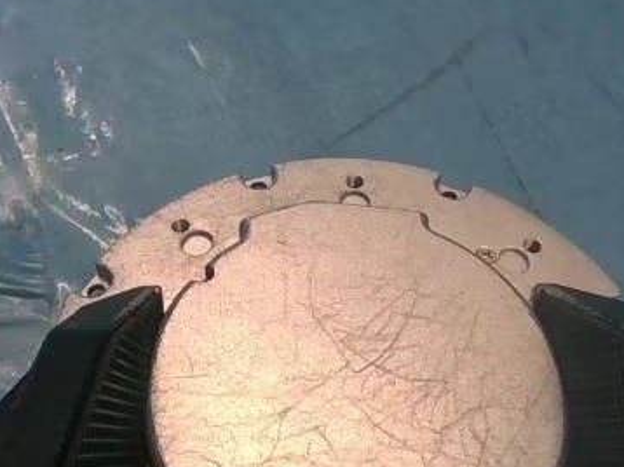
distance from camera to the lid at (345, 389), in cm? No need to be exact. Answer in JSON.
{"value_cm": 9}
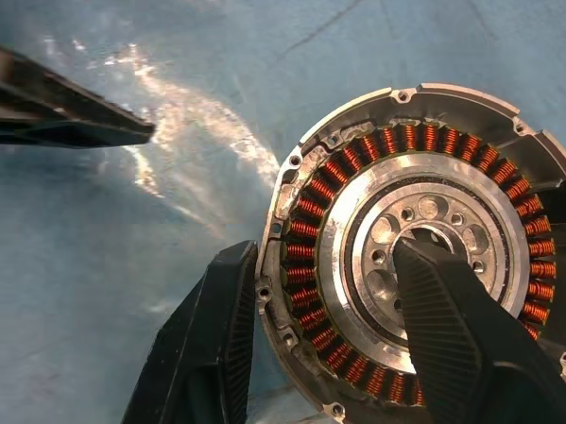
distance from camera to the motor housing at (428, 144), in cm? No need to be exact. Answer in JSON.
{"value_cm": 11}
